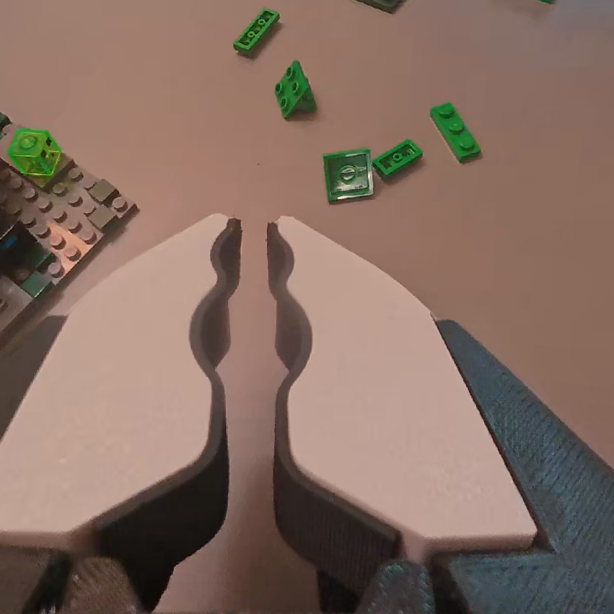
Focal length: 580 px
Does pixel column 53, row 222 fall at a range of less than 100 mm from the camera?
Nope
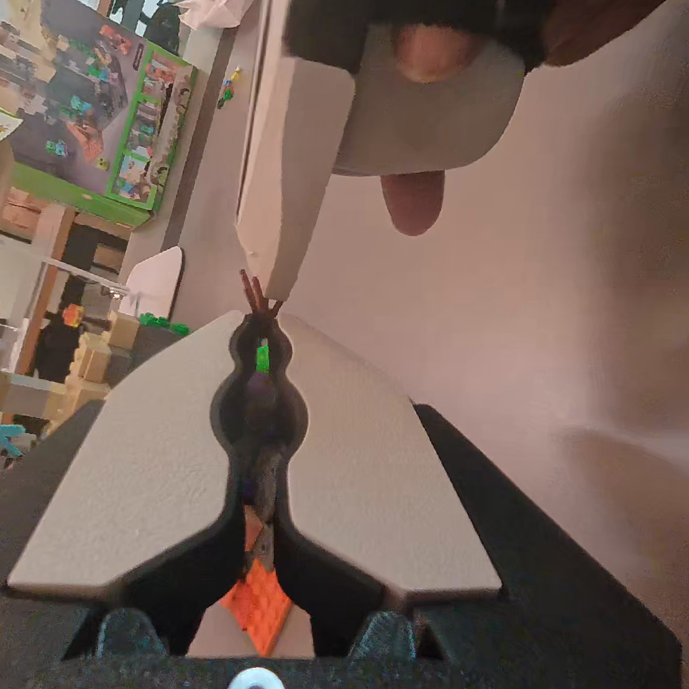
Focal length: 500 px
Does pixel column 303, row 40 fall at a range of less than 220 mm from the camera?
Yep
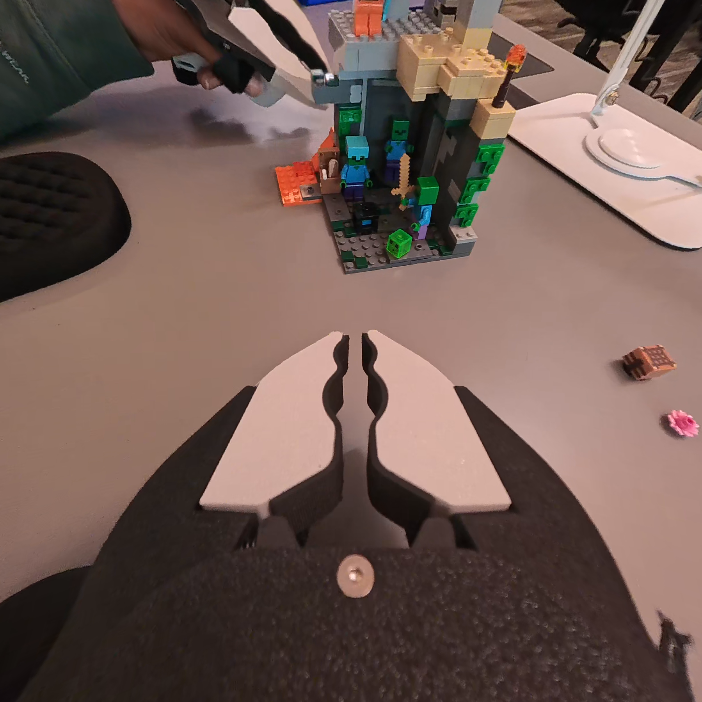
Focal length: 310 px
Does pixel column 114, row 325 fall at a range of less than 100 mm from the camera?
Nope
